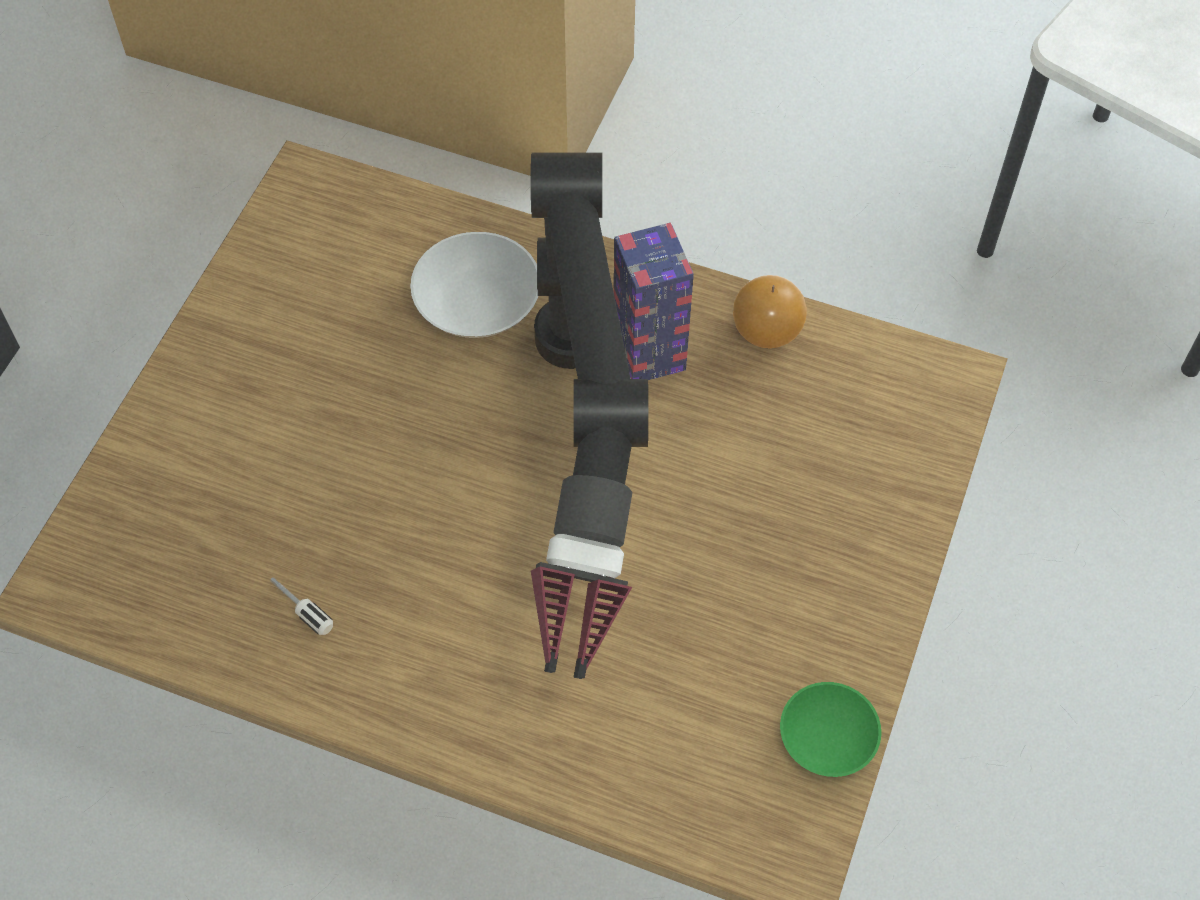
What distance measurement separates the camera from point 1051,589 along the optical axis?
2.51m

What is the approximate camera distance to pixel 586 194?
1658 mm

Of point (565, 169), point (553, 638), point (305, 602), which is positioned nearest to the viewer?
point (553, 638)

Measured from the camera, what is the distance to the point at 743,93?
3013 mm

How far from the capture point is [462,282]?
2.02m

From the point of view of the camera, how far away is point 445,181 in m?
2.91

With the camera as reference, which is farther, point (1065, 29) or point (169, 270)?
point (169, 270)

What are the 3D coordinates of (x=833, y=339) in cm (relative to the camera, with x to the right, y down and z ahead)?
(27.1, -12.8, 198.3)

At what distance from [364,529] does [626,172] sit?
4.076 feet

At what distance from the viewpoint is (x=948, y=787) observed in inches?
92.46

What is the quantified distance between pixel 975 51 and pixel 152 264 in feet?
4.89

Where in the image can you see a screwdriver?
(308, 612)

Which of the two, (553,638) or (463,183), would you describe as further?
(463,183)

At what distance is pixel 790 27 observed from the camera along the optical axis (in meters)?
3.10

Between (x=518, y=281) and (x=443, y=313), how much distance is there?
96mm

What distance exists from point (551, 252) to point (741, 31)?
1.45 m

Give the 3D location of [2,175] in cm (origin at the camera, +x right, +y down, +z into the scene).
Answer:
(-101.9, -46.8, 291.2)

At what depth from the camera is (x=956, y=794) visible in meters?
2.34
